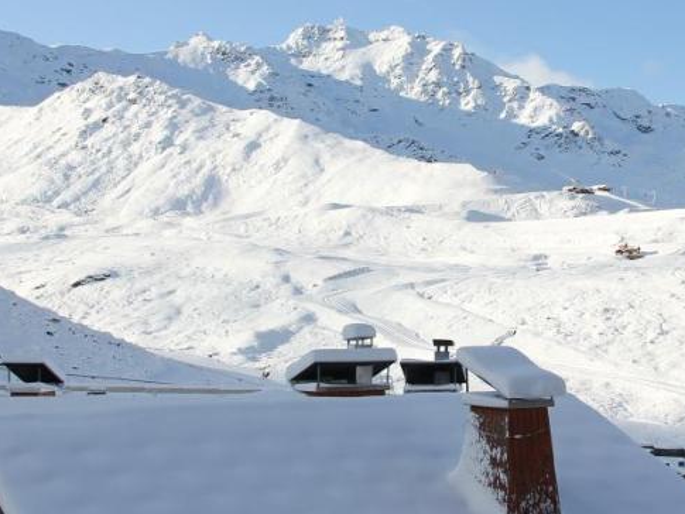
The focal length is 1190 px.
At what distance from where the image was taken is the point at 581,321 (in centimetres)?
7165

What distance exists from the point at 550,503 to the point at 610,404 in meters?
45.8

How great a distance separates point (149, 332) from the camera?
242ft

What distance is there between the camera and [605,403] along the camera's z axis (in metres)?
55.0

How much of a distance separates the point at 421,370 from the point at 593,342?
3605 cm

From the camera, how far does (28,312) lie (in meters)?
75.0

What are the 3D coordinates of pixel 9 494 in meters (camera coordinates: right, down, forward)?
(-2.47, 1.78, 9.23)

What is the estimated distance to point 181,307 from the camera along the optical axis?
7894 centimetres

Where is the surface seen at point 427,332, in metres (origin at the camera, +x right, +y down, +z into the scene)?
(5.11, 4.45, 70.16)

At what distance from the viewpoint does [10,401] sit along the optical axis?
472 inches

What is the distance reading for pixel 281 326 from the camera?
72069 millimetres

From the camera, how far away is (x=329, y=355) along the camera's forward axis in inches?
1023

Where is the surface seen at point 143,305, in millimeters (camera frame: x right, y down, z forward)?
(-12955, 3173, 79995)

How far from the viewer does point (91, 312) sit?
259ft
